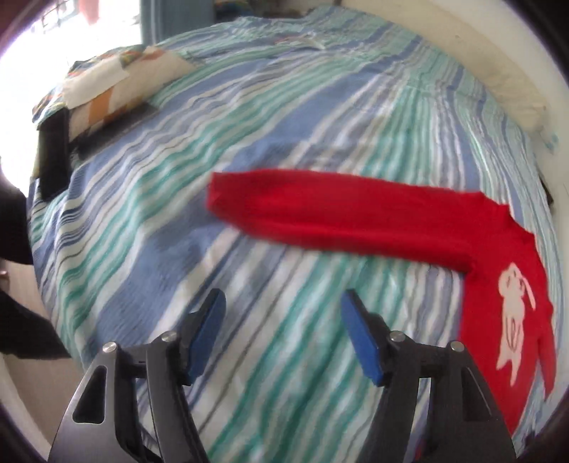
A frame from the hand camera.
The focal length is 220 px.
- Estimate the distance from the camera to the spot at (x=169, y=130).
a) 0.24 m b) 0.12 m
- a)
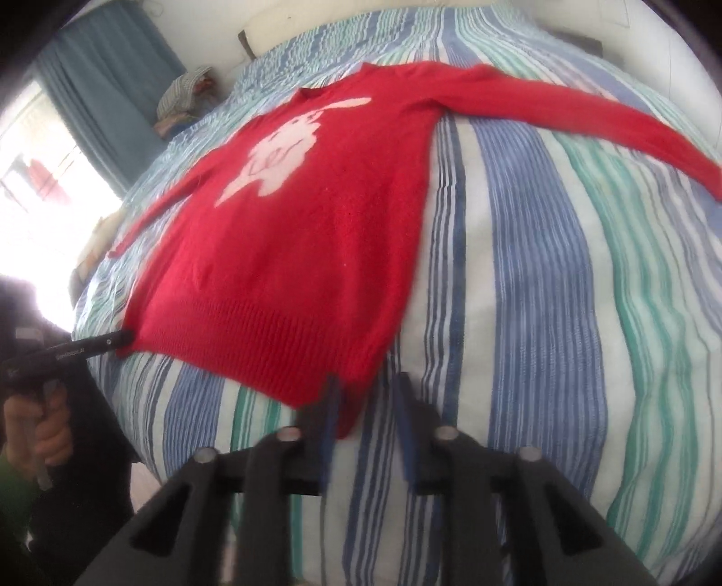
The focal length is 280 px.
- Estimate the distance from the camera to the spot at (x=384, y=282).
a) 0.24 m b) 0.43 m c) 0.13 m d) 0.07 m
- c)
